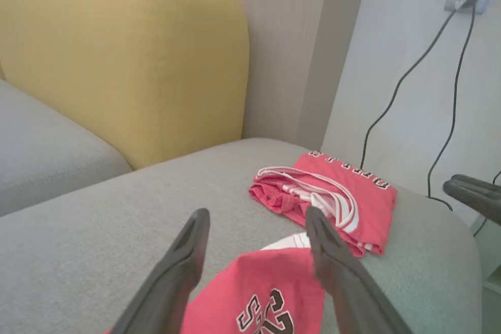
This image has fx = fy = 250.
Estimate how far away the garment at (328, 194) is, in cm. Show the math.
True size ≈ 17.1 cm
Edge pixels: (276, 166), (389, 228)
Apparent size = √((389 − 276)² + (228 − 166)²) = 129 px
Depth = focal length × true size ÷ apparent size = 250 × 17.1 ÷ 129 = 33.1 cm
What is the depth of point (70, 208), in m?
0.292
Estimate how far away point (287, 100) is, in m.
0.662
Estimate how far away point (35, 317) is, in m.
0.174
